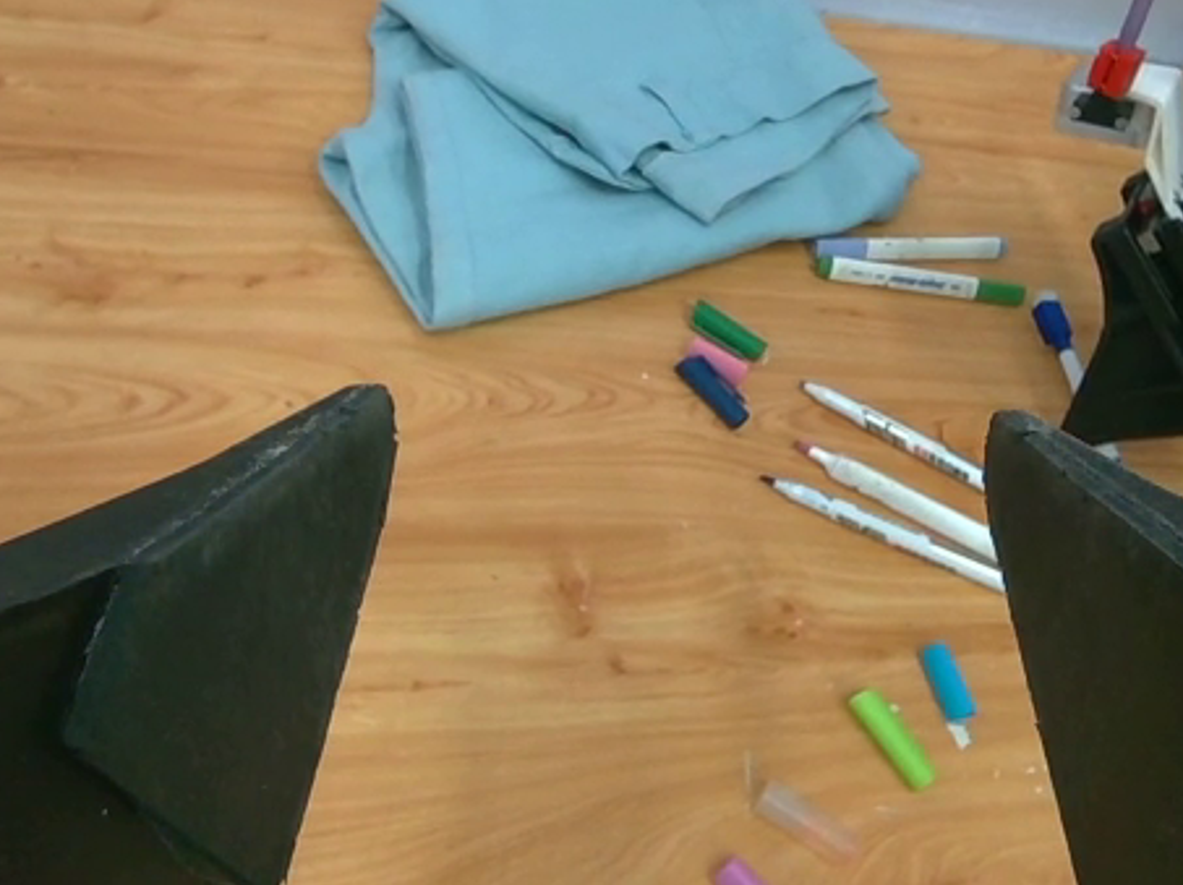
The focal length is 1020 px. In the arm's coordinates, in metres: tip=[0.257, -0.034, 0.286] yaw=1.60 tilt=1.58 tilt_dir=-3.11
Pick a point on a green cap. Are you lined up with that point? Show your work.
Green cap: at (868, 703)
Going straight down, the gripper lands at: (512, 848)
Error right in the image ≈ 0.134 m
Error up in the image ≈ 0.060 m
Image right, in the arm's axes = (cos(yaw), sin(yaw)) = (cos(1.60), sin(1.60)) = (-0.029, 1.000)
Image up, in the arm's axes = (-sin(yaw), cos(yaw)) = (-1.000, -0.029)
Move = error right * image right + error up * image up = 0.134 * (-0.029, 1.000) + 0.060 * (-1.000, -0.029) = (-0.064, 0.132) m
New position = tip + move = (0.257, -0.034) + (-0.064, 0.132) = (0.193, 0.098) m
Distance to move = sqrt((-0.064)^2 + 0.132^2) = 0.147 m
Lined up (within 0.02 m)? 0.147 >= 0.02, so no
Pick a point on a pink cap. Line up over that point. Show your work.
Pink cap: at (716, 356)
Going straight down, the gripper lands at: (512, 848)
Error right in the image ≈ 0.069 m
Error up in the image ≈ 0.219 m
Image right, in the arm's axes = (cos(yaw), sin(yaw)) = (cos(1.60), sin(1.60)) = (-0.029, 1.000)
Image up, in the arm's axes = (-sin(yaw), cos(yaw)) = (-1.000, -0.029)
Move = error right * image right + error up * image up = 0.069 * (-0.029, 1.000) + 0.219 * (-1.000, -0.029) = (-0.221, 0.063) m
New position = tip + move = (0.257, -0.034) + (-0.221, 0.063) = (0.036, 0.029) m
Distance to move = sqrt((-0.221)^2 + 0.063^2) = 0.230 m
Lined up already (within 0.02 m)? 0.230 >= 0.02, so no
